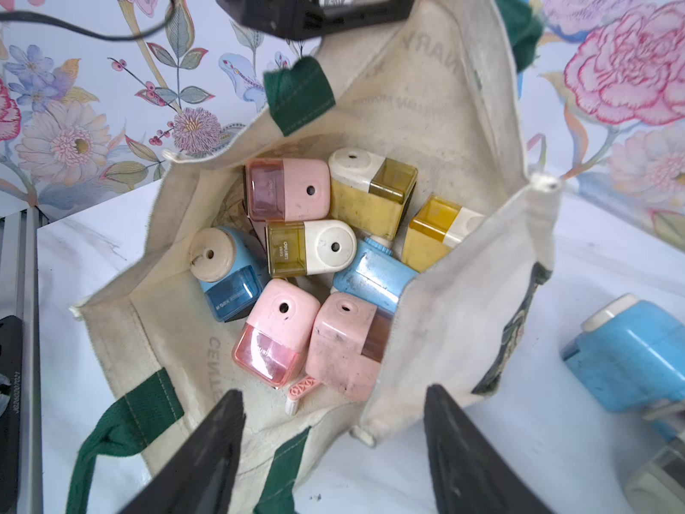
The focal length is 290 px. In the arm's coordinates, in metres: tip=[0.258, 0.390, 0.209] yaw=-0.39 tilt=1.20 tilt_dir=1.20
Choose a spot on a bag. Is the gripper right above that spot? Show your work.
Bag: at (440, 132)
Where the gripper would land: (341, 481)
Error right in the picture ~ 0.087 m
Error up in the picture ~ 0.195 m
Picture right, in the arm's axes = (cos(yaw), sin(yaw)) = (cos(-0.39), sin(-0.39)) = (0.925, -0.380)
Picture up, in the arm's axes = (-sin(yaw), cos(yaw)) = (0.380, 0.925)
Move = error right * picture right + error up * picture up = 0.087 * (0.925, -0.380) + 0.195 * (0.380, 0.925) = (0.155, 0.147) m
Goal = tip + move = (0.258, 0.390) + (0.155, 0.147) = (0.413, 0.537) m
Length of the move = sqrt(0.155**2 + 0.147**2) = 0.214 m
Lined up (within 0.02 m)? 0.214 >= 0.02, so no
